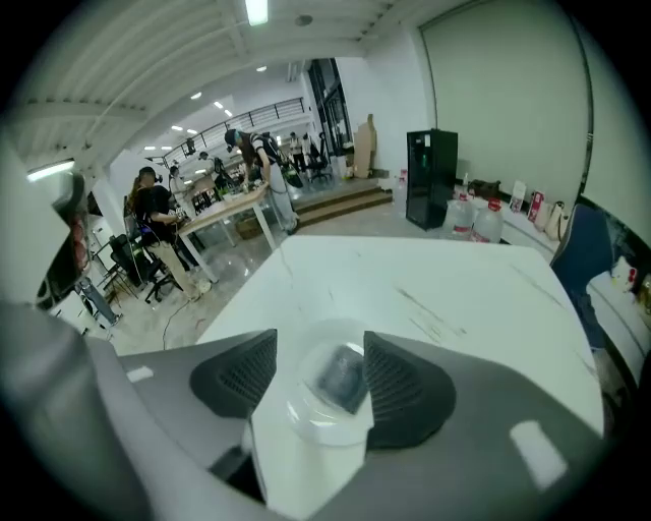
more distant: point (x=409, y=273) or the wooden desk at (x=229, y=209): The wooden desk at (x=229, y=209)
sensor-to-point (x=409, y=299) distance: 9.6 inches
point (x=360, y=182) z distance from camera: 120.7 inches
camera range to point (x=458, y=263): 10.6 inches
sensor-to-point (x=334, y=296) distance: 11.5 inches
